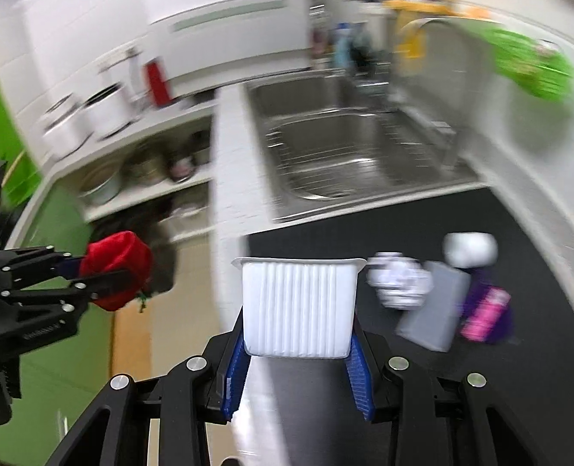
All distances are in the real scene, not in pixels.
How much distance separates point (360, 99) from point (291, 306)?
2.783ft

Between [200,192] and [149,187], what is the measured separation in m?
0.302

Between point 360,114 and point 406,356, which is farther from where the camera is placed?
point 360,114

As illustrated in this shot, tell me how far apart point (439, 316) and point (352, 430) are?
154 mm

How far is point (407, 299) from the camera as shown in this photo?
24.1cm

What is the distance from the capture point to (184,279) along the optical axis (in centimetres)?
134.7

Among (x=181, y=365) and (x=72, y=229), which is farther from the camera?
(x=72, y=229)

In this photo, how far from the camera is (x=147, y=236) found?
1111 millimetres

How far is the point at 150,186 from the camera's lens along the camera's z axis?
1.229 meters

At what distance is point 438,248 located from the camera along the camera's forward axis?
31.3 centimetres

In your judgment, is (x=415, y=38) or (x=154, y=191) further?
(x=154, y=191)

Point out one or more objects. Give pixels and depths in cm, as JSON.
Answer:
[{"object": "white roll", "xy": [470, 250], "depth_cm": 26.1}, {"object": "flat grey-white lid", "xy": [435, 312], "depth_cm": 25.0}, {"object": "purple-pink wrapper", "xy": [487, 312], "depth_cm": 21.7}, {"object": "crumpled paper ball", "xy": [401, 285], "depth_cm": 24.4}]

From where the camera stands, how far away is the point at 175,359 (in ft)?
3.439

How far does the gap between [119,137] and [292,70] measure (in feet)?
2.484

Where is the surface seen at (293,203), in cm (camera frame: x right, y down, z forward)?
(1.0, -4.5, 40.2)

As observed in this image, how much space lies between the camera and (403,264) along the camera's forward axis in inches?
9.95

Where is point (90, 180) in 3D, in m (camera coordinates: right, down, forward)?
(-1.141, -0.320, 1.201)

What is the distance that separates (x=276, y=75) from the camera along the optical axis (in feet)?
2.940
